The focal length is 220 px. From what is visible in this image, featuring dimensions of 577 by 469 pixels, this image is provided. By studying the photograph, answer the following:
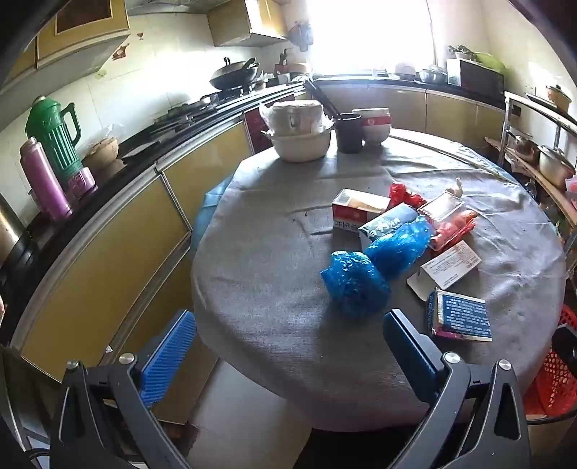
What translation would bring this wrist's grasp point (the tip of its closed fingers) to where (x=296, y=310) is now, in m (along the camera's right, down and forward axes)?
(0.011, 0.040, 0.127)

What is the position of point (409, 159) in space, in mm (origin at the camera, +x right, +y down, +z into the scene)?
(320, -232, 487)

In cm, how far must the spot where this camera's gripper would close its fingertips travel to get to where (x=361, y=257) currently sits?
11.3

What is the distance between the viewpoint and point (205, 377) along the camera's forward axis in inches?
26.77

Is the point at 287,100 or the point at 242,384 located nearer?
the point at 242,384

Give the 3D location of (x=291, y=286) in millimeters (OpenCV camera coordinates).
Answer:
(4, 50, 284)

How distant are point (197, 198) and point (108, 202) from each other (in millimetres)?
278

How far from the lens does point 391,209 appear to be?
27.8cm

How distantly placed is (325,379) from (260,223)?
28.1 cm

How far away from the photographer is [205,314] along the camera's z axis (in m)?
0.276

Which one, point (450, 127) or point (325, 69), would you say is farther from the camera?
point (325, 69)

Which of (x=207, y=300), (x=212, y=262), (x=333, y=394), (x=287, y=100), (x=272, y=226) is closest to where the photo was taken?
(x=333, y=394)

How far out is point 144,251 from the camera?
1.475 ft

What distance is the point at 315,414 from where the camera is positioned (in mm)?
177

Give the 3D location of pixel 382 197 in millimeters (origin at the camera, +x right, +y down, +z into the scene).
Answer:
(142, -75, 306)

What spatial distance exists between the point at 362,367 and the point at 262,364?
0.106 meters

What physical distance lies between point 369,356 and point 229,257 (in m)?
0.249

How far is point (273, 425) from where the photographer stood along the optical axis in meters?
0.604

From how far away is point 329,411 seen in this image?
17.1 centimetres

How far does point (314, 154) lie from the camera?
53.6 cm

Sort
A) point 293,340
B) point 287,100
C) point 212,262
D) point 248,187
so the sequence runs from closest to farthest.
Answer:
point 293,340
point 212,262
point 248,187
point 287,100

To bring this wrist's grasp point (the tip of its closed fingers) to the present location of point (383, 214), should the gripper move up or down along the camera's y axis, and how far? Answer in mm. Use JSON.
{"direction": "up", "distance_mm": 79}

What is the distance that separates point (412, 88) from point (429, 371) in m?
1.730

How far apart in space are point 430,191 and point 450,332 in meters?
0.326

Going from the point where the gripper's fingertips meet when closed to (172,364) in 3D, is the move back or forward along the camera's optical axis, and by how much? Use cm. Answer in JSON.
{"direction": "back", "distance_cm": 5.3}

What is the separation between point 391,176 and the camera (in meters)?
0.436

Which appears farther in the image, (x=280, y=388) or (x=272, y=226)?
(x=272, y=226)
